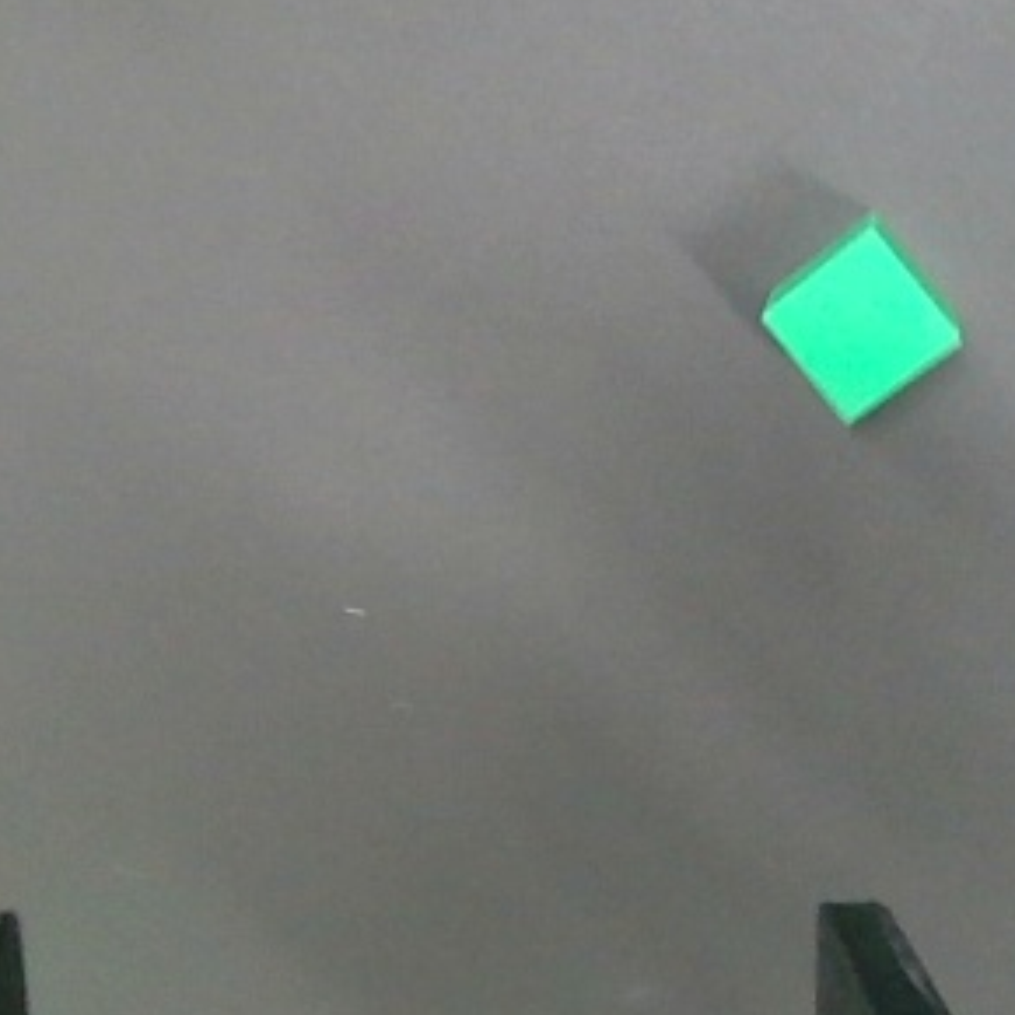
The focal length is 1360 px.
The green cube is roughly 0.04 metres across.
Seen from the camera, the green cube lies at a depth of 0.34 metres.
